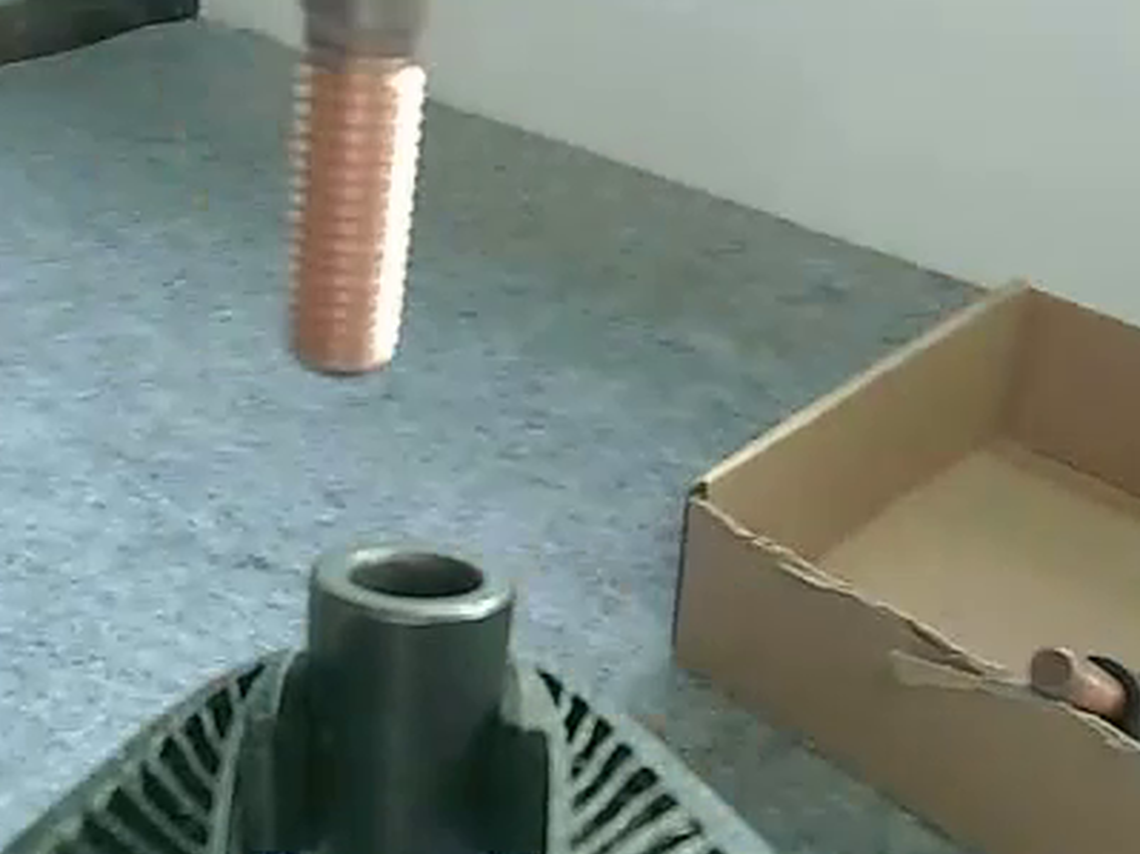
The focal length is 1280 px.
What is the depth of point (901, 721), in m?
0.263
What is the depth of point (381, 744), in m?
0.110
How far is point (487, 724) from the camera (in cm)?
11.4
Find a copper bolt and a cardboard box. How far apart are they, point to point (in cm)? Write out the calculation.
Copper bolt: pixel (358, 98), depth ~ 9.6 cm
Cardboard box: pixel (1050, 475), depth ~ 37.5 cm
Gap in the image plane ~ 18.0 cm
Depth gap = 37.5 - 9.6 = 27.9 cm
Total distance = sqrt(gap in the image plane**2 + depth gap**2) = sqrt(18.0**2 + 27.9**2) = 33.2 cm
